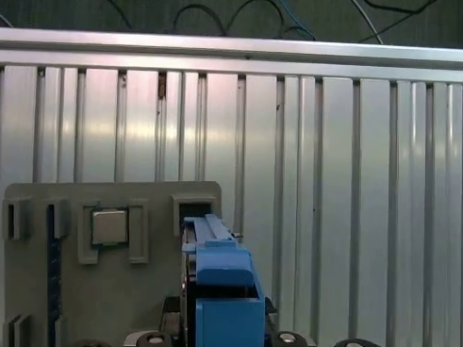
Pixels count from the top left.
### Where in the image do you see the fixture plate, and how far from the camera (in centimetres)?
(80, 317), 35.5 cm

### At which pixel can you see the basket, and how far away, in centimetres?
No basket in view.

